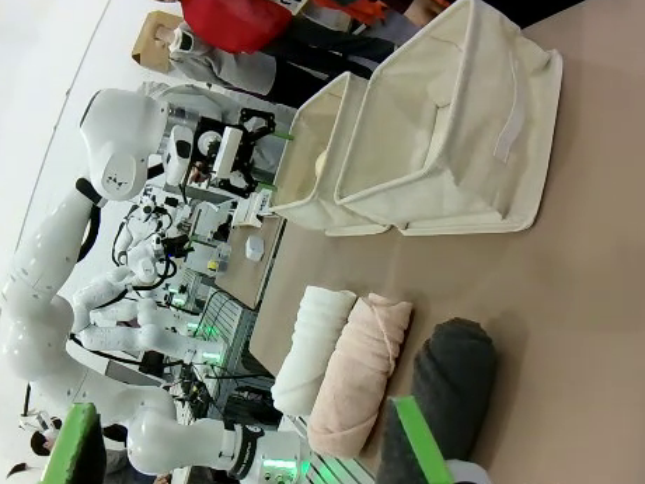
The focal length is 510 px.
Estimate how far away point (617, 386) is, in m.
0.315
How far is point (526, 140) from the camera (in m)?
0.463
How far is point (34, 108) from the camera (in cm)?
482.2
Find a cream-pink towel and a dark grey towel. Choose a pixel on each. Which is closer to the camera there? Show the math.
Cream-pink towel: pixel (362, 359), depth ≈ 61.9 cm
Dark grey towel: pixel (456, 362), depth ≈ 43.4 cm
Compare the depths: 43.4 < 61.9
Closer to the camera: dark grey towel
